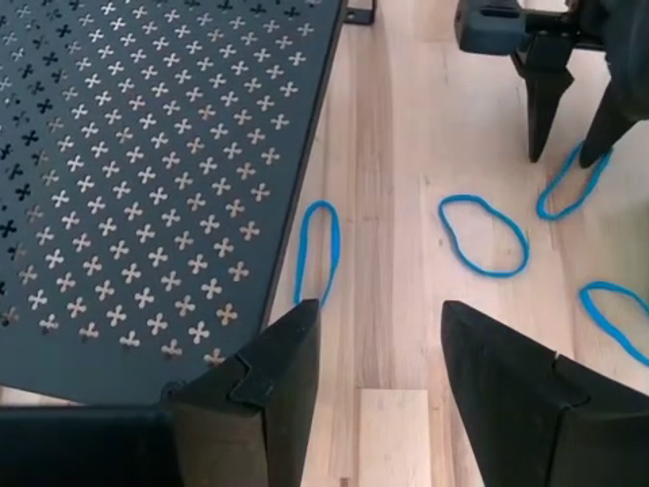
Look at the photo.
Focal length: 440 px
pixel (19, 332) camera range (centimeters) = 16.2
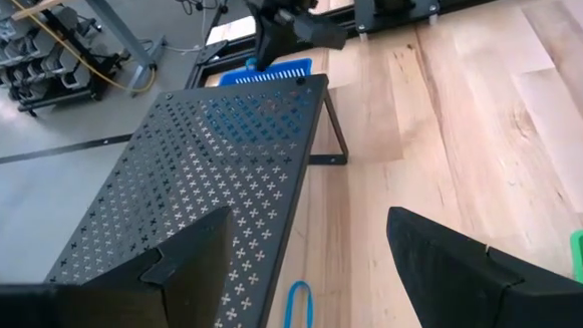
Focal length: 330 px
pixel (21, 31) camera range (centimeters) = 213.3
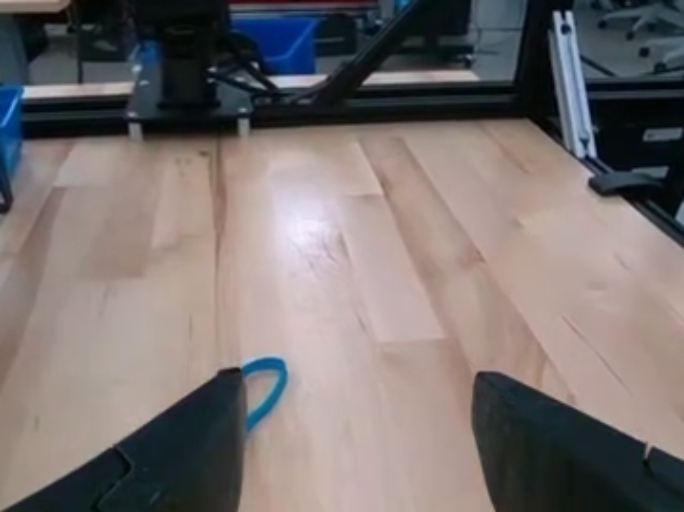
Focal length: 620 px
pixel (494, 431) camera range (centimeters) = 9.6
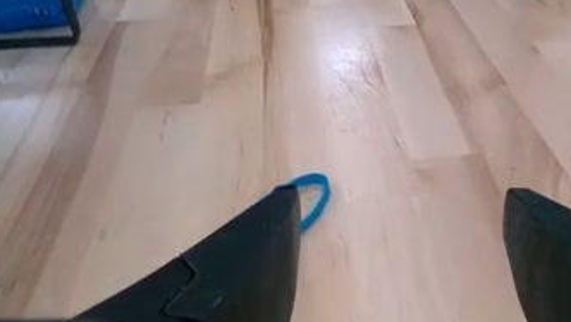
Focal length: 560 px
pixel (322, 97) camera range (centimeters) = 41.3
